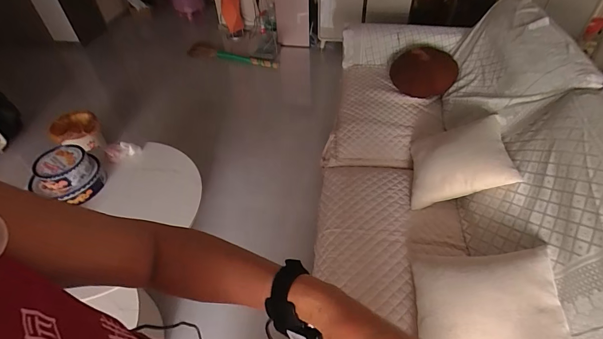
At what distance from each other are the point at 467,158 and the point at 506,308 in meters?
0.586

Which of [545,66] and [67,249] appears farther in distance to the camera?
[545,66]

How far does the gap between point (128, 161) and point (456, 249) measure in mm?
1443

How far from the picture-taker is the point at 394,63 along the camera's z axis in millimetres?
1953

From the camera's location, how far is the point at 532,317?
0.842 meters

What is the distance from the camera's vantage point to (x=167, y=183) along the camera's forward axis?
1.546 meters

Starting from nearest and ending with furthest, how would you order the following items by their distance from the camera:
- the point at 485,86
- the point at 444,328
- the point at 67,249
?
the point at 67,249
the point at 444,328
the point at 485,86

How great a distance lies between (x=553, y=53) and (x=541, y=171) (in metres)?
0.535

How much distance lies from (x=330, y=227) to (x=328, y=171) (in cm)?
33.2

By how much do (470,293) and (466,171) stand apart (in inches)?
19.02

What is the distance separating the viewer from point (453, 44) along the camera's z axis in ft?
6.486

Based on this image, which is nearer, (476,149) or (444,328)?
(444,328)

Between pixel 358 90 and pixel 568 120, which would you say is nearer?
pixel 568 120

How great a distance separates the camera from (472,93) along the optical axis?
159.8 centimetres

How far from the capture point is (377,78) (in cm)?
194.9

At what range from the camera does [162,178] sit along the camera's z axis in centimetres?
154.7

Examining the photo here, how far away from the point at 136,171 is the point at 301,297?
1.440 metres

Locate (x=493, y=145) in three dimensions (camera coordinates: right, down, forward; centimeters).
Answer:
(72.4, -8.9, 124.3)

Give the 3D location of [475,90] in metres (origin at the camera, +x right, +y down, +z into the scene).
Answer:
(0.847, -0.384, 1.599)

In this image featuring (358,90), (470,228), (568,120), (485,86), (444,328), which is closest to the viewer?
(444,328)

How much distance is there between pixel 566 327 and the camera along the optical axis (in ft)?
2.660

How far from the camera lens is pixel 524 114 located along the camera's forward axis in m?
1.329

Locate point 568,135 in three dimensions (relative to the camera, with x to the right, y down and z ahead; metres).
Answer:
(0.854, -0.108, 1.043)
